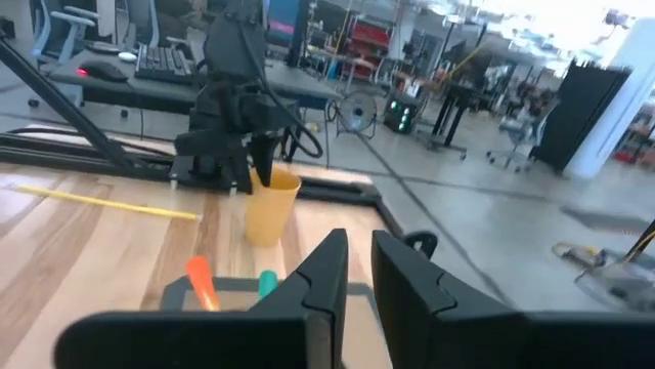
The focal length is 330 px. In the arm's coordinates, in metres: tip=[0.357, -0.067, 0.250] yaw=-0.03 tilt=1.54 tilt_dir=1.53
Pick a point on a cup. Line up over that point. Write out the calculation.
Cup: at (269, 206)
Going straight down, the gripper lands: below the picture
Gap right in the picture ≈ -0.054 m
Gap up in the picture ≈ 0.345 m
Picture right, in the arm's axes = (cos(yaw), sin(yaw)) = (cos(-0.03), sin(-0.03)) = (1.000, -0.030)
Picture up, in the arm's axes = (-sin(yaw), cos(yaw)) = (0.030, 1.000)
Move = gap right · picture right + gap up · picture up = -0.054 · (1.000, -0.030) + 0.345 · (0.030, 1.000) = (-0.044, 0.347) m
Target = tip + move = (0.357, -0.067) + (-0.044, 0.347) = (0.313, 0.280) m
Length of the move = √((-0.044)² + 0.347²) = 0.350 m
Lined up before the move (within 0.02 m)? 0.350 ≥ 0.02, so no
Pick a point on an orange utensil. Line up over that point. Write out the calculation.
Orange utensil: at (199, 272)
Going straight down, the gripper lands: below the picture
Gap right in the picture ≈ -0.091 m
Gap up in the picture ≈ 0.149 m
Picture right, in the arm's axes = (cos(yaw), sin(yaw)) = (cos(-0.03), sin(-0.03)) = (1.000, -0.030)
Picture up, in the arm's axes = (-sin(yaw), cos(yaw)) = (0.030, 1.000)
Move = gap right · picture right + gap up · picture up = -0.091 · (1.000, -0.030) + 0.149 · (0.030, 1.000) = (-0.087, 0.152) m
Target = tip + move = (0.357, -0.067) + (-0.087, 0.152) = (0.270, 0.085) m
Length of the move = √((-0.087)² + 0.152²) = 0.175 m
Lined up before the move (within 0.02 m)? 0.175 ≥ 0.02, so no
